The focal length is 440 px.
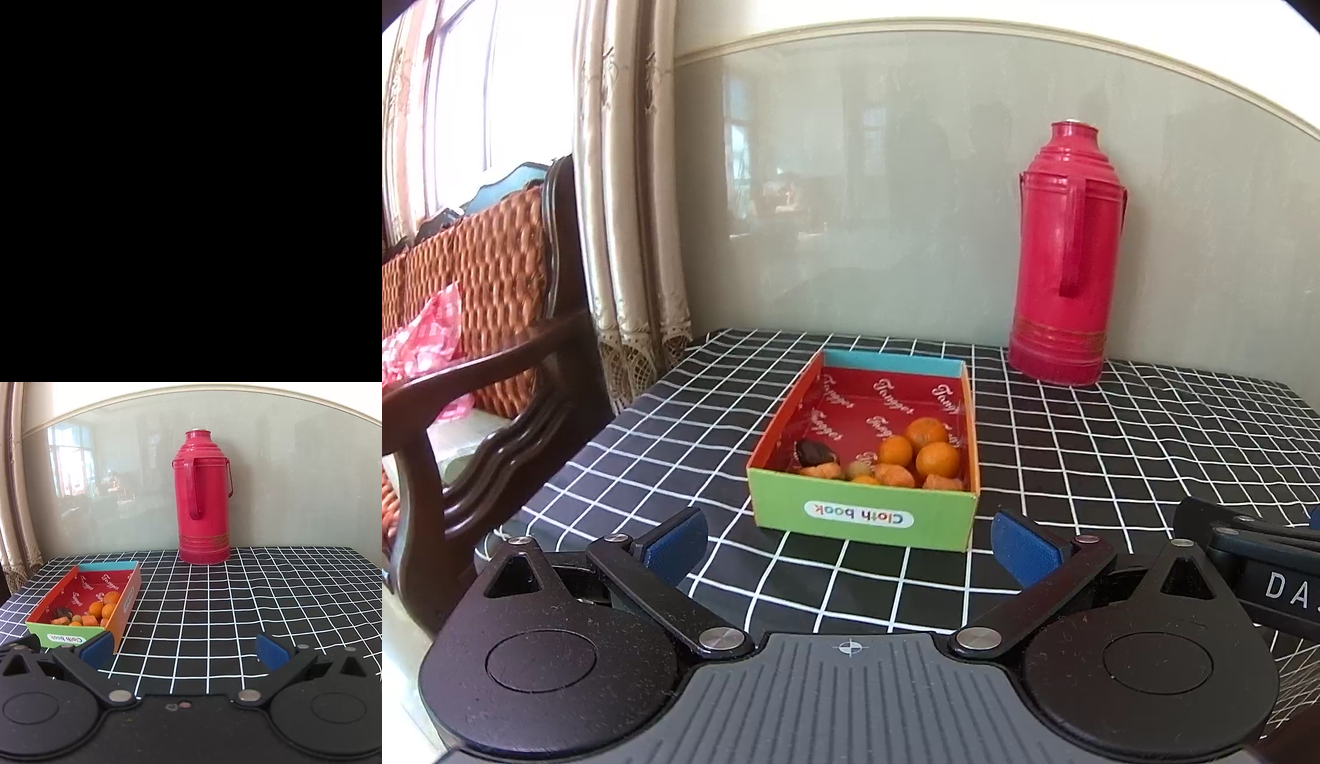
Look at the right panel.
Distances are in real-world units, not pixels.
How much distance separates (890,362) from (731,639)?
0.442 m

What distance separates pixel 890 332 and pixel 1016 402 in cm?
28.8

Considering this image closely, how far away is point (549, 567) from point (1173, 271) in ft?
2.661

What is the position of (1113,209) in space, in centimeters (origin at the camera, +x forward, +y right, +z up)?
(43.6, 32.7, 24.5)

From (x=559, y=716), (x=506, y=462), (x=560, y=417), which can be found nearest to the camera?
(x=559, y=716)

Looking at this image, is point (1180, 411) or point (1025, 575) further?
point (1180, 411)

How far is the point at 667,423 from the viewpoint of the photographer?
0.465m

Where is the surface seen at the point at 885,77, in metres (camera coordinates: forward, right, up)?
(0.540, 0.053, 0.508)

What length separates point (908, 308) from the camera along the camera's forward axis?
70.2cm

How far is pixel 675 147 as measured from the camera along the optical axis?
0.656 meters

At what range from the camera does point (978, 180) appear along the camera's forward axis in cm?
58.5

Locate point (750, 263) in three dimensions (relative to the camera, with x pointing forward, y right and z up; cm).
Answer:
(72.9, -17.6, 25.0)

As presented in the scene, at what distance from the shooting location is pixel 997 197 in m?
0.591

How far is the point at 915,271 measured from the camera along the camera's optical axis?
0.674 metres

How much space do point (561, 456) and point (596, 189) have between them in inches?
18.89

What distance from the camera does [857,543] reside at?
0.313m

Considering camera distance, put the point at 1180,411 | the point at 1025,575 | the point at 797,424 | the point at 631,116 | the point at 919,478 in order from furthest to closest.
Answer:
the point at 631,116, the point at 1180,411, the point at 797,424, the point at 919,478, the point at 1025,575

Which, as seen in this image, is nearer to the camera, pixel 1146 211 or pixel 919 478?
pixel 919 478

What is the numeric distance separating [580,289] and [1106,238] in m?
0.865

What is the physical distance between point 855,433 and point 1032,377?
0.928 feet

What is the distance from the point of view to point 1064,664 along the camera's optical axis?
0.166 feet

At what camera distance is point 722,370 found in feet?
1.939

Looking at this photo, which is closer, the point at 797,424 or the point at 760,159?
the point at 797,424
